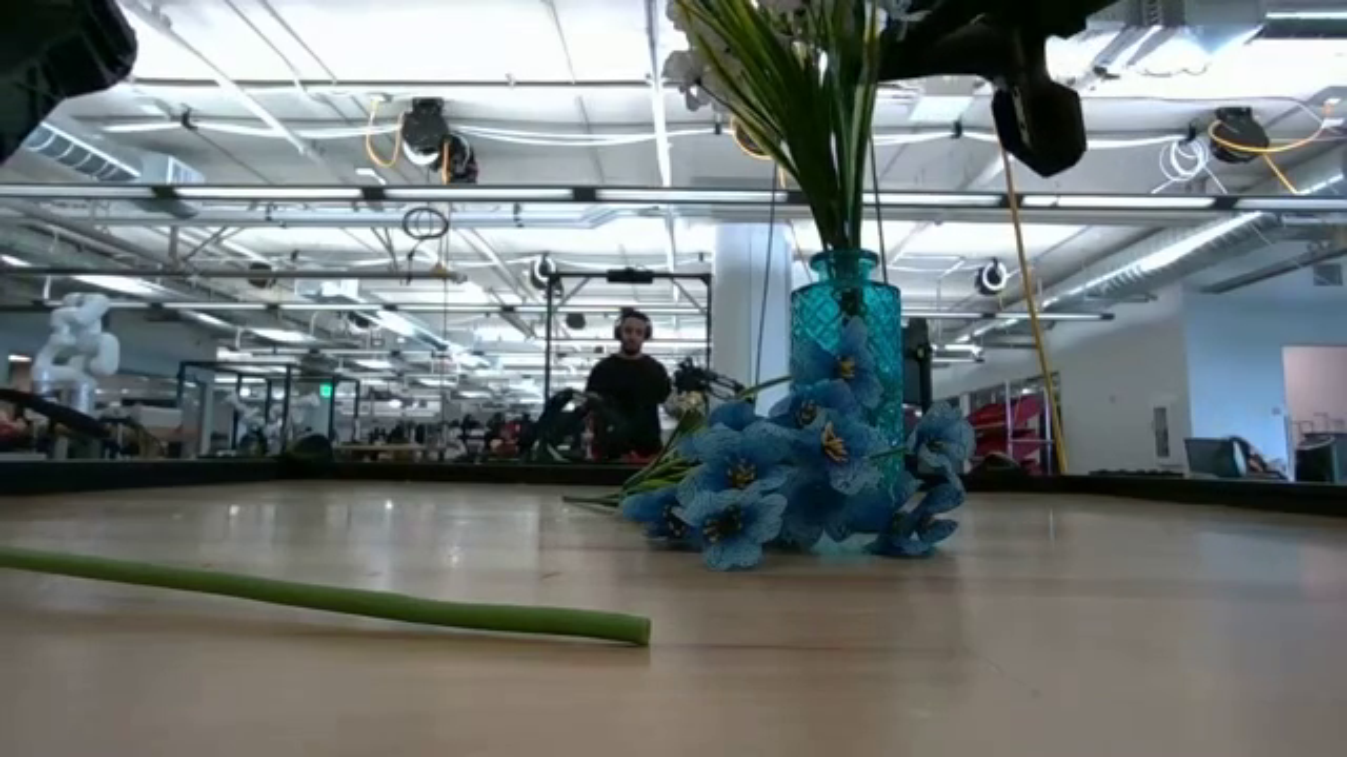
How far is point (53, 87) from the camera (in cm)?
49.2
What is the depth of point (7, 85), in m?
0.451
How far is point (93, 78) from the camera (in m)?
0.517
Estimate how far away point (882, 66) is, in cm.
35.0
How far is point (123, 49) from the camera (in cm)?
53.4
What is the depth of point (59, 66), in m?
0.493
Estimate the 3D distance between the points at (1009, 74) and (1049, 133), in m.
0.040
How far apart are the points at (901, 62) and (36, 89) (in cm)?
57.3
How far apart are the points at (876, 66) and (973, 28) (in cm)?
5.1
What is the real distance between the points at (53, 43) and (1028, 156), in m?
0.654
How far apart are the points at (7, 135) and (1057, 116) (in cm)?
64.2
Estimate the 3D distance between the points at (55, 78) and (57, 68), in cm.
0.8
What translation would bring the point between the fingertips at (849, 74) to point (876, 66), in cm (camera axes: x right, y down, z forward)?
1.1, 0.1, -1.1
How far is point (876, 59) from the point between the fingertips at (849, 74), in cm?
1.7
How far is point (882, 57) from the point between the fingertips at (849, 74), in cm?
2.0
